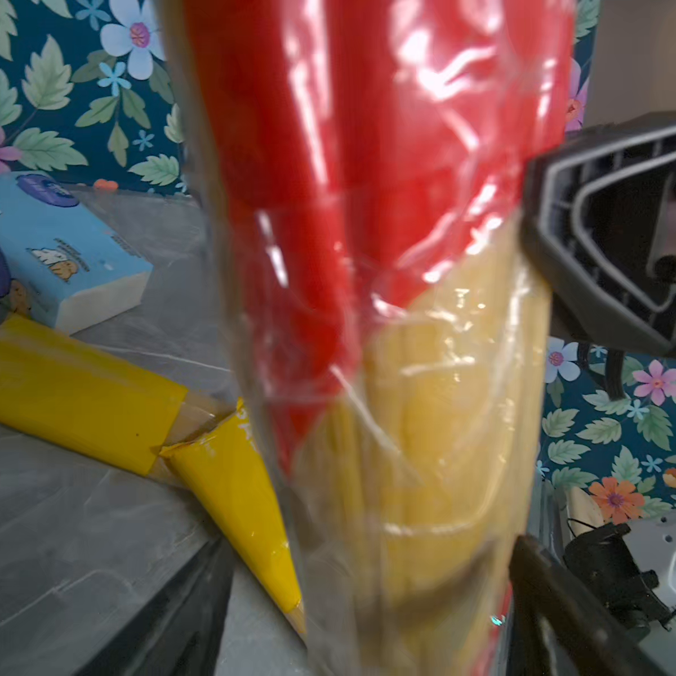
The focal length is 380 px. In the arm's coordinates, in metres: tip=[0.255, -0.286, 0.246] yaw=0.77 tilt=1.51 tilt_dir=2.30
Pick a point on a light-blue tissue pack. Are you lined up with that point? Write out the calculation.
Light-blue tissue pack: at (16, 231)
Where the gripper would land, going straight down: below the picture
Error right in the picture ≈ -0.242 m
Error up in the picture ≈ 0.257 m
Picture right, in the arm's axes = (cos(yaw), sin(yaw)) = (cos(0.77), sin(0.77)) = (0.718, 0.696)
Picture up, in the arm's axes = (-sin(yaw), cos(yaw)) = (-0.696, 0.718)
Move = error right × picture right + error up × picture up = -0.242 × (0.718, 0.696) + 0.257 × (-0.696, 0.718) = (-0.353, 0.016) m
Goal = tip + move = (0.255, -0.286) + (-0.353, 0.016) = (-0.098, -0.270) m
Distance to move = √((-0.353)² + 0.016²) = 0.353 m
Lined up (within 0.02 m)? 0.353 ≥ 0.02, so no
